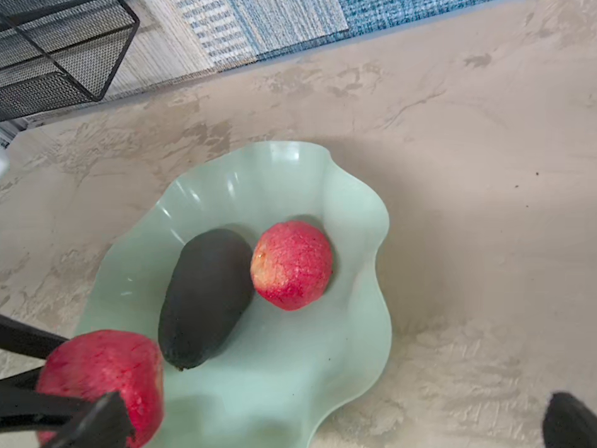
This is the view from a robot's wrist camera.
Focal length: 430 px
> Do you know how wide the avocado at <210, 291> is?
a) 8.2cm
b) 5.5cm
b) 5.5cm
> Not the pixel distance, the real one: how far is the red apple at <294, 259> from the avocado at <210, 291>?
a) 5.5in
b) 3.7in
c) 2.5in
c) 2.5in
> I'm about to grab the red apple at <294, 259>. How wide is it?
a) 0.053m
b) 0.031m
a) 0.053m
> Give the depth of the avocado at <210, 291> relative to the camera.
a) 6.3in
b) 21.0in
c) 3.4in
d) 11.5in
d) 11.5in
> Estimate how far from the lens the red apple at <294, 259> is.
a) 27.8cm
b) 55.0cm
a) 27.8cm
